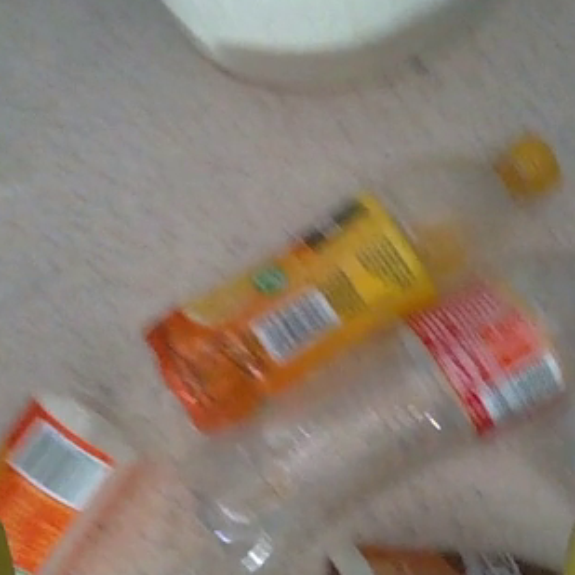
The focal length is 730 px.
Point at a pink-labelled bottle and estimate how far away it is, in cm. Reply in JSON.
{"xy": [469, 365], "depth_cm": 29.1}
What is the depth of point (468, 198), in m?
0.325
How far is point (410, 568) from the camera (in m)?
0.281
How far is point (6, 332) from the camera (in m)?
0.405
